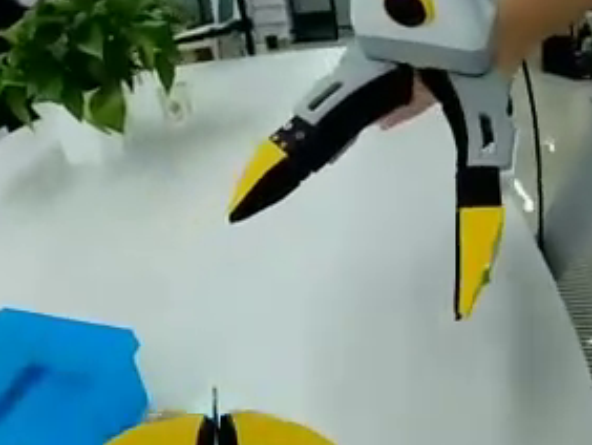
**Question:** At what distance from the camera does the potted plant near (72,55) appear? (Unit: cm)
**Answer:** 54.3

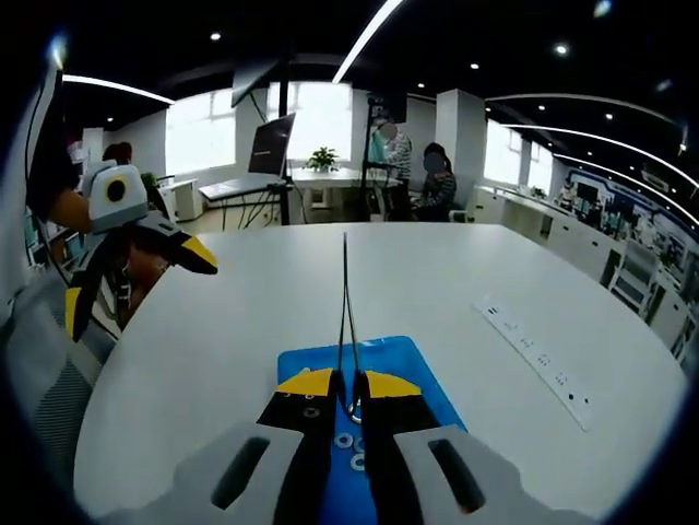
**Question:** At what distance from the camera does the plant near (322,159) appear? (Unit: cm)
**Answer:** 278.7

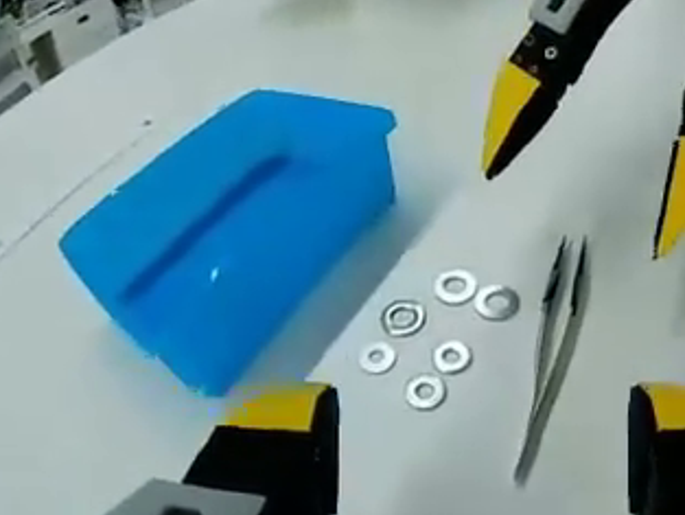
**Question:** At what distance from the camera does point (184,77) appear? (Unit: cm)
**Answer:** 51.7

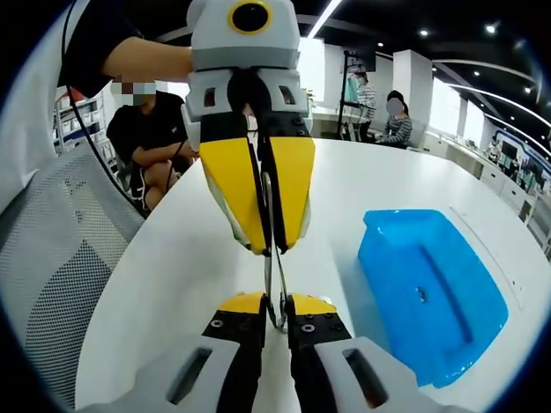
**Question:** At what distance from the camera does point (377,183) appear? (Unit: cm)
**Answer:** 33.5

